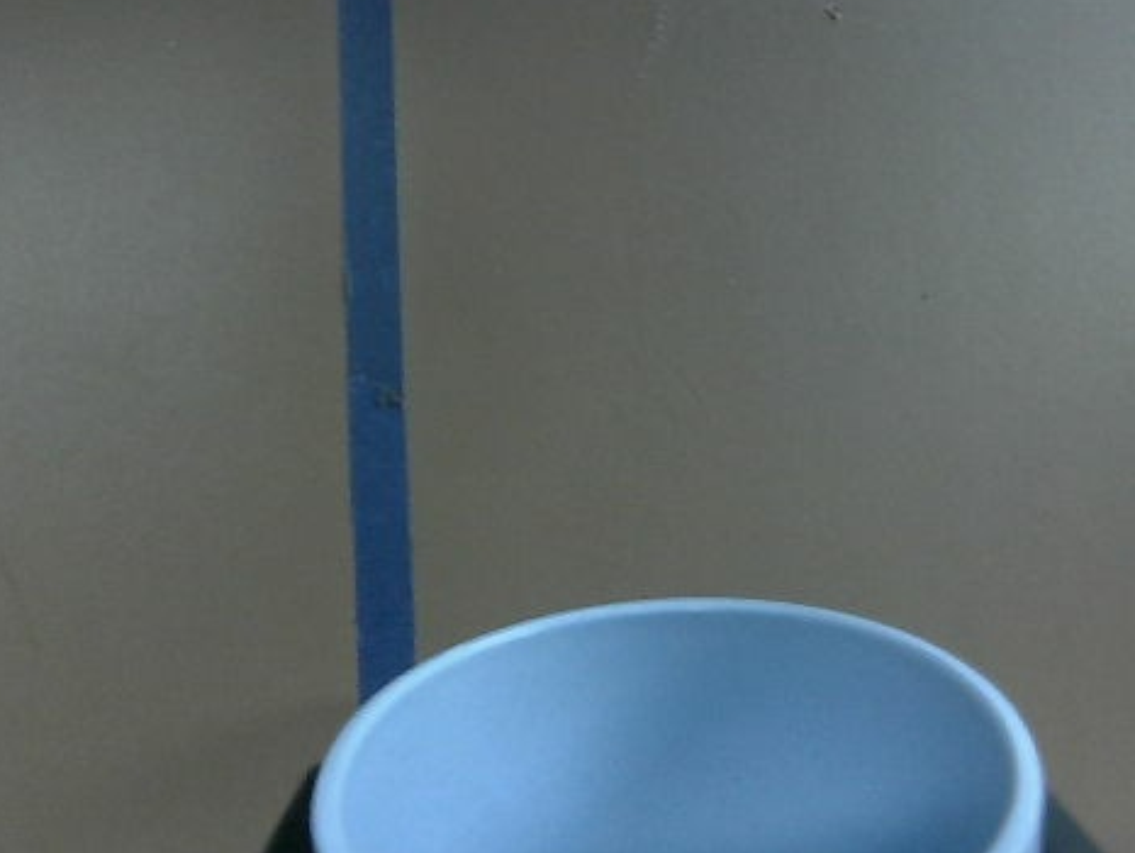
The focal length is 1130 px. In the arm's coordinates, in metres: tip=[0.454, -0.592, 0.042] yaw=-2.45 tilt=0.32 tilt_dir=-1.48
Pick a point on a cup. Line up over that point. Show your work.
Cup: at (692, 785)
Going straight down, the gripper lands at: (659, 801)
Gap right in the image ~ 0.004 m
Gap up in the image ~ 0.002 m
Image right, in the arm's axes = (cos(yaw), sin(yaw)) = (cos(-2.45), sin(-2.45)) = (-0.770, -0.638)
Image up, in the arm's axes = (-sin(yaw), cos(yaw)) = (0.638, -0.770)
Move = gap right * image right + gap up * image up = 0.004 * (-0.770, -0.638) + 0.002 * (0.638, -0.770) = (-0.002, -0.004) m
Target = tip + move = (0.454, -0.592) + (-0.002, -0.004) = (0.452, -0.596) m
Distance to move = sqrt((-0.002)**2 + (-0.004)**2) = 0.004 m
Lined up before moving (within 0.02 m)? 0.004 < 0.02, so yes
